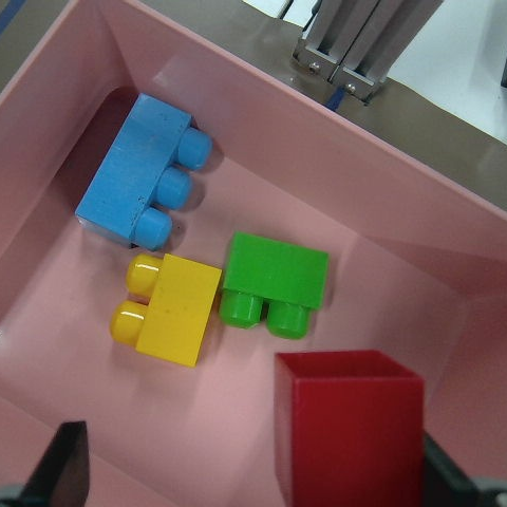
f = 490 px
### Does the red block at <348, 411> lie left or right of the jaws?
Pretty sure it's right.

